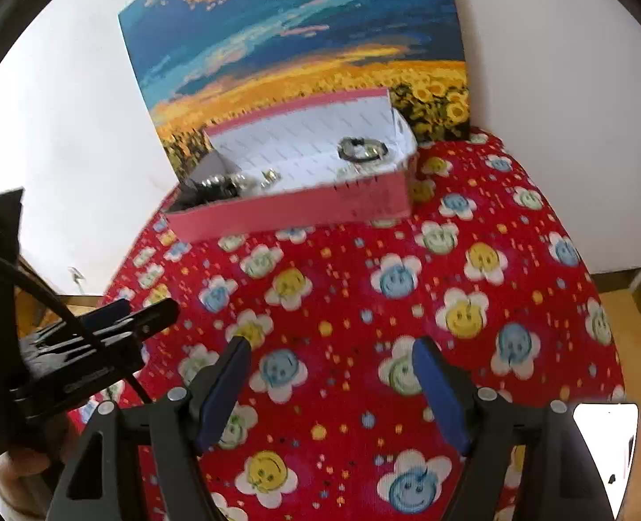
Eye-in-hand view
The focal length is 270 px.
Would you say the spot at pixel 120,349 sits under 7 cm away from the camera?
no

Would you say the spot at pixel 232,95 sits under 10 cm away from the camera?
no

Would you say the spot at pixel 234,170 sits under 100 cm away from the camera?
yes

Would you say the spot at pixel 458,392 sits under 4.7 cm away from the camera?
no

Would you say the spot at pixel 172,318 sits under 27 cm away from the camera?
yes

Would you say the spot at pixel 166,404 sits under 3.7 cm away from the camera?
no

